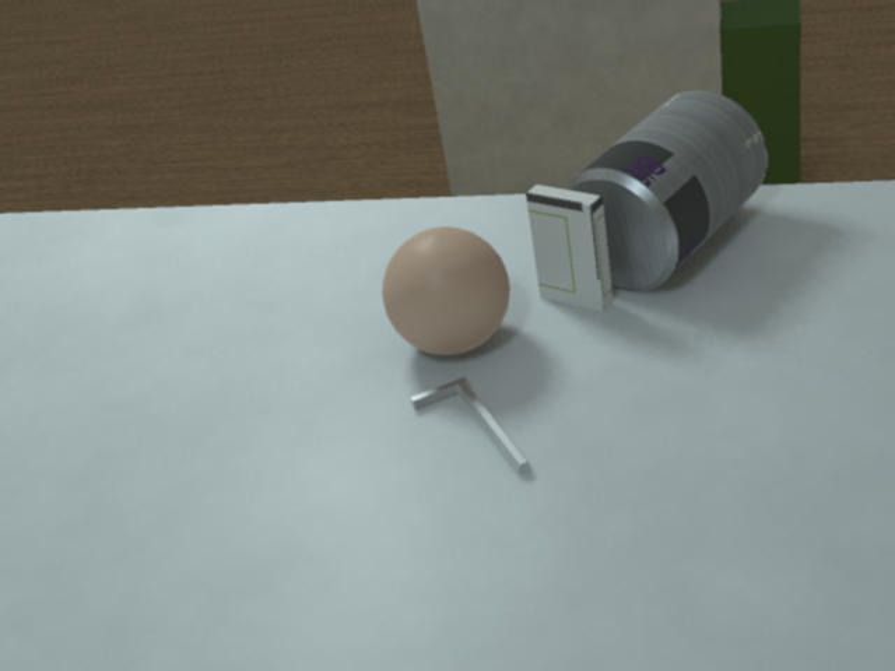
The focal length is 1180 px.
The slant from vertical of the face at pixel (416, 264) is 55 degrees.
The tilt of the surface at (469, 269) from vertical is 42 degrees.
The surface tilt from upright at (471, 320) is 1 degree.
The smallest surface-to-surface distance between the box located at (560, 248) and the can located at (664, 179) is 10mm.
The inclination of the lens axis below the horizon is 34 degrees.
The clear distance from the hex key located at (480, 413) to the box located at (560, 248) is 83mm.
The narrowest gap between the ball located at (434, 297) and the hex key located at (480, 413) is 15mm.
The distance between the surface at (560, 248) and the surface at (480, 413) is 110mm.
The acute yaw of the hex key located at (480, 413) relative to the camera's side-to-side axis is 67 degrees.
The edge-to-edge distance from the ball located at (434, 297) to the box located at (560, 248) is 25mm.
